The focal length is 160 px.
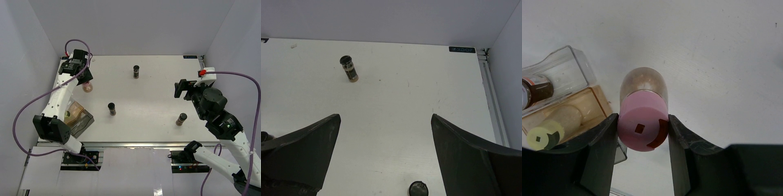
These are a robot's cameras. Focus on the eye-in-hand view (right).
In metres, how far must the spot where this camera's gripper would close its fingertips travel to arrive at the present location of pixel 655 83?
0.038

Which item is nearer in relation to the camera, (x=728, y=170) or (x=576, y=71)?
(x=728, y=170)

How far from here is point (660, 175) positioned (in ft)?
1.365

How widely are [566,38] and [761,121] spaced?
1.629 ft

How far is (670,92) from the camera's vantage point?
371 mm

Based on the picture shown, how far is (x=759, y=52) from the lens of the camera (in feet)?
1.186

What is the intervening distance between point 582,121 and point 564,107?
0.176 ft

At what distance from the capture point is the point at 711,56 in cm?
35.8

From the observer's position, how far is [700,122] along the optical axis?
39.0 centimetres

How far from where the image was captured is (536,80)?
1.005 ft

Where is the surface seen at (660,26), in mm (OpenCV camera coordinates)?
(24, -156, 340)

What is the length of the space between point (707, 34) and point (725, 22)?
4.6 cm

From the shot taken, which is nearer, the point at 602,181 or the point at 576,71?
the point at 602,181

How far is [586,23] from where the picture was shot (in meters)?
0.331

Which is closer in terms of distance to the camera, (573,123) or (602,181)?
(602,181)

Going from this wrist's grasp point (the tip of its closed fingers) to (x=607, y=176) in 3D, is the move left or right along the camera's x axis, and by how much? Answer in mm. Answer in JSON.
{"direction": "left", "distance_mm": 22}

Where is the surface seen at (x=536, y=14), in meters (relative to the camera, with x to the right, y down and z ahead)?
(-0.231, -0.173, 0.323)

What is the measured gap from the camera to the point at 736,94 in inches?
14.96

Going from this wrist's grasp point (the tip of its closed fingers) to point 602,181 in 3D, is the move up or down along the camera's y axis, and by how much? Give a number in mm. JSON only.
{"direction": "down", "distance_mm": 32}

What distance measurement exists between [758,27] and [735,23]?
0.179 ft

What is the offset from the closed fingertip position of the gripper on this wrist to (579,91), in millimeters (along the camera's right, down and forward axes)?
(-125, -32, 149)

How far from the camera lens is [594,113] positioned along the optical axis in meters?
0.361

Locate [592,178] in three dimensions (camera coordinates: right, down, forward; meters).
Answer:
(-0.028, 0.038, 0.077)

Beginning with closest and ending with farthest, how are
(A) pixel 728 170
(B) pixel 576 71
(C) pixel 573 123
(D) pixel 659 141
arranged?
(A) pixel 728 170
(D) pixel 659 141
(C) pixel 573 123
(B) pixel 576 71

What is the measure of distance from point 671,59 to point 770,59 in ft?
0.755

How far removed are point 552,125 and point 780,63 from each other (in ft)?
1.654

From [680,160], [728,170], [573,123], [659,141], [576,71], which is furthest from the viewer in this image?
[576,71]
